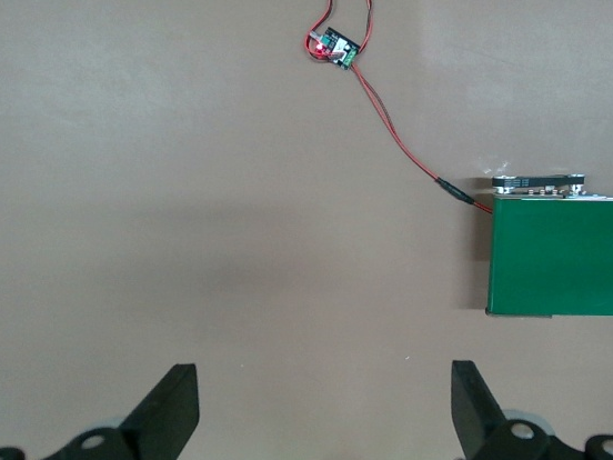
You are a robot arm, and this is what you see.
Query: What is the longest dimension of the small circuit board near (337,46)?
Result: around 5.1cm
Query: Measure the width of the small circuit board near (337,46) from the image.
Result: Best guess: 3.5cm.
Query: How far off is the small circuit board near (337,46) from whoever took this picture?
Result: I'd say 55.3cm.
